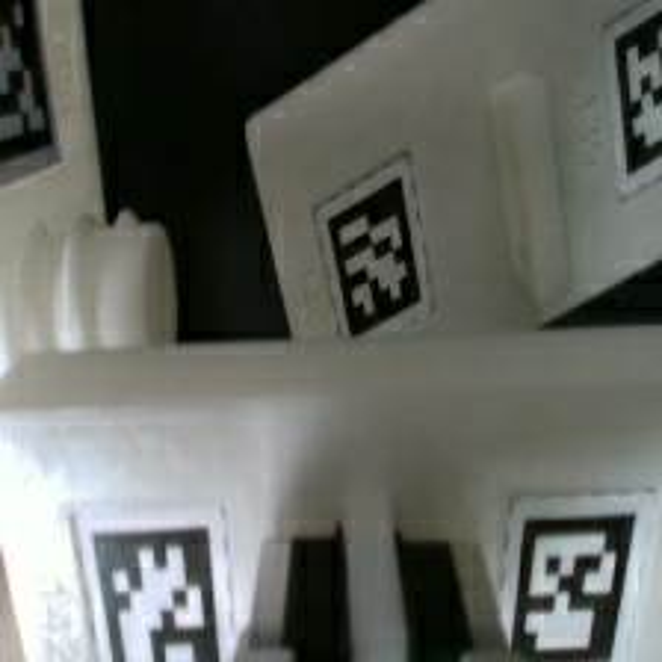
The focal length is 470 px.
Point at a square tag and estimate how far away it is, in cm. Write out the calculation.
Position in the image: (370, 234)
Edge pixels: (326, 258), (422, 241)
Span in the image = √((422 - 326)² + (258 - 241)²) = 97 px
True span ≈ 2.5 cm
Depth = focal length × true span / span in the image = 470 × 2.5 / 97 = 12.1 cm
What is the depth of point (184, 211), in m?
0.134
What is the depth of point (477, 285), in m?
0.124
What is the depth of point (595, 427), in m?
0.073
